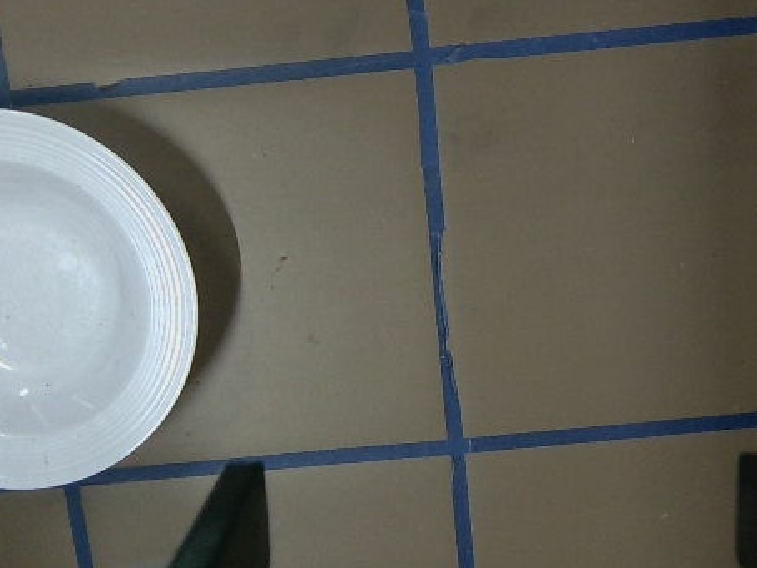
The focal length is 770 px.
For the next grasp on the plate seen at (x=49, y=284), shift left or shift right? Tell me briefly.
My answer: left.
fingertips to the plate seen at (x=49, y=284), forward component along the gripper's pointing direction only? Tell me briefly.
Around 30.1 cm to go.
